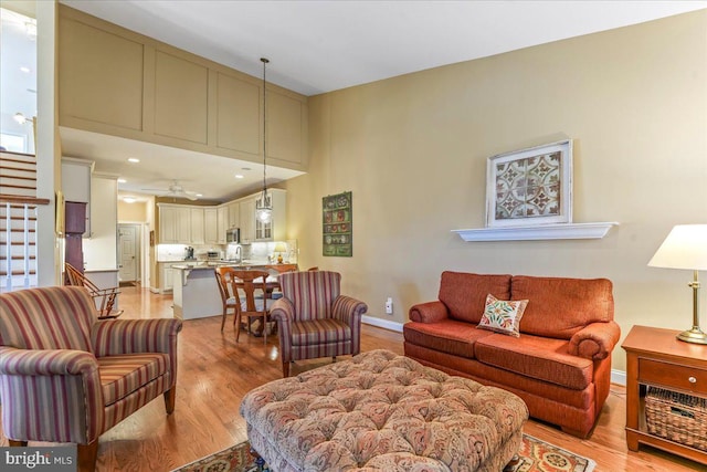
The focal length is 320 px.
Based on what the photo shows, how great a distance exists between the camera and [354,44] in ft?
12.2

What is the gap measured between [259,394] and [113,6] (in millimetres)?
4454

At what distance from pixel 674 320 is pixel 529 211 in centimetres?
135

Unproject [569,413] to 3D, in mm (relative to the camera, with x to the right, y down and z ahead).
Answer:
(1371, 1129, 2041)

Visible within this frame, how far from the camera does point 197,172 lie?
6.04m

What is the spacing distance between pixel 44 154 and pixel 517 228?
4.59 meters

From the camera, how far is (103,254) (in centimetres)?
580

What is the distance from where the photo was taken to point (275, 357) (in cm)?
349

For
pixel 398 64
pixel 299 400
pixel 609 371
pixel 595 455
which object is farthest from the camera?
pixel 398 64

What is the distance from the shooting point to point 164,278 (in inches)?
328

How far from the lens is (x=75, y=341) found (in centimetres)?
207

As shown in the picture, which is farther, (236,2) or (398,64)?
(398,64)

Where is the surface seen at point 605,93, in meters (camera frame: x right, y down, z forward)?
(2.21, -1.25, 2.81)

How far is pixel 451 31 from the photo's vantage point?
10.5 ft

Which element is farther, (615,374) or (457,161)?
(457,161)

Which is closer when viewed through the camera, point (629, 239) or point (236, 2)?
point (629, 239)

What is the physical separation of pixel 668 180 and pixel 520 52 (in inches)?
70.9

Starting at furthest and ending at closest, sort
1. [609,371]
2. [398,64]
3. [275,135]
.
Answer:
[275,135], [398,64], [609,371]

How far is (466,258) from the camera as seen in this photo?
3.72 m

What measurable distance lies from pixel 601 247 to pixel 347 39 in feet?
10.9

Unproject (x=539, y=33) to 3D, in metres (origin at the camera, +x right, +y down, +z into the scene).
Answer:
(1.74, -1.89, 3.01)

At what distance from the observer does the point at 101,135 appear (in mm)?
3908

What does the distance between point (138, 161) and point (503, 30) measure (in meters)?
5.42
